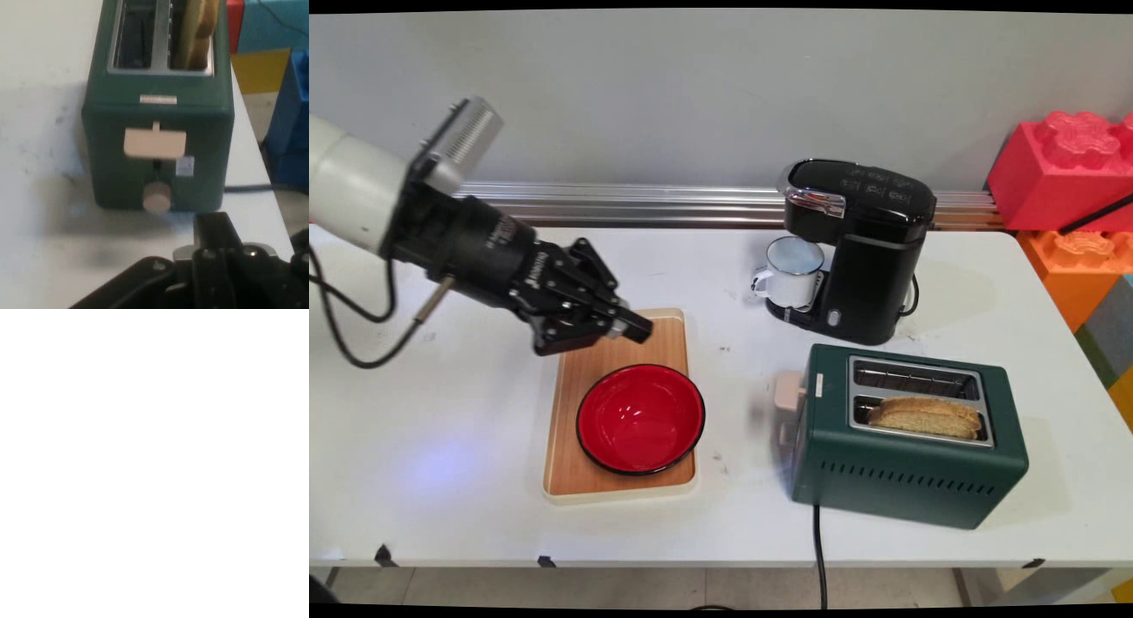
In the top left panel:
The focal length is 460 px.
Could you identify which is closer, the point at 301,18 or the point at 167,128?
the point at 167,128

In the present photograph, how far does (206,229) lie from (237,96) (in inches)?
18.56

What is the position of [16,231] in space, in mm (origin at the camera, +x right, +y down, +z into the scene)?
(-146, 81, 482)

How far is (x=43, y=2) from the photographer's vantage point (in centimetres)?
74.4

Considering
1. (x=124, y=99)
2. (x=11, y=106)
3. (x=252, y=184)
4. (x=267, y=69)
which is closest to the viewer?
(x=124, y=99)

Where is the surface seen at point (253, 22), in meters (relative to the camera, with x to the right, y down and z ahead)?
(0.247, -0.333, 1.187)

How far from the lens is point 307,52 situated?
0.98 m

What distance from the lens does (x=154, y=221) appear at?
49.1 centimetres

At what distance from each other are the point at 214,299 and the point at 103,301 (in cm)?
2.8

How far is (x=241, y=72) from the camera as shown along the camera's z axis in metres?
1.33

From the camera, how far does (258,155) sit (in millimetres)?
548

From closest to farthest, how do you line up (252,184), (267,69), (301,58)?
(252,184) < (301,58) < (267,69)

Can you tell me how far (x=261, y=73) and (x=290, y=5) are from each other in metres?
0.22

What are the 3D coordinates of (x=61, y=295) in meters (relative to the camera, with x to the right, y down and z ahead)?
(-0.089, 0.135, 0.438)

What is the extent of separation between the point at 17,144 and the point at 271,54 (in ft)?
2.98

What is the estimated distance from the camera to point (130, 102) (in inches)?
14.91

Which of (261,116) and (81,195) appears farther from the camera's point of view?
(261,116)

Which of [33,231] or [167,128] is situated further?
[33,231]

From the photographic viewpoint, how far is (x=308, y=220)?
115.1cm

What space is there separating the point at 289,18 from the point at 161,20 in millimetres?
838

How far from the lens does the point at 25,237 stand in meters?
0.48

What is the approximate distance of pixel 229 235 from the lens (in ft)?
0.52

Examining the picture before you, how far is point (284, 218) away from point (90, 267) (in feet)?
2.62
